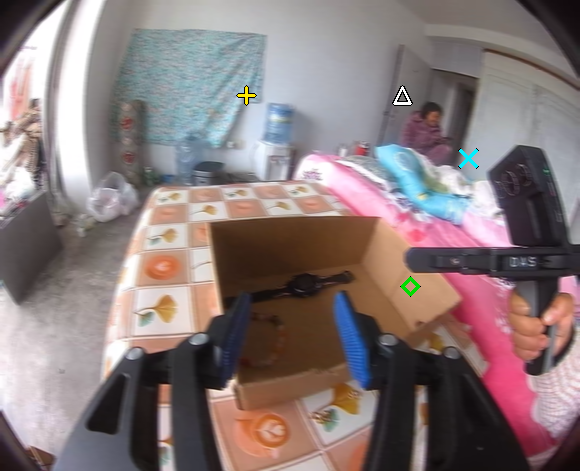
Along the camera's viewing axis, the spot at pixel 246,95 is 1654 millimeters out.
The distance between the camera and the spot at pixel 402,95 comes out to 2005 millimeters.
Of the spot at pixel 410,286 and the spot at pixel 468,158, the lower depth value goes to the spot at pixel 410,286.
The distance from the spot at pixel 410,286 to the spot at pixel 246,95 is 2019 millimeters.
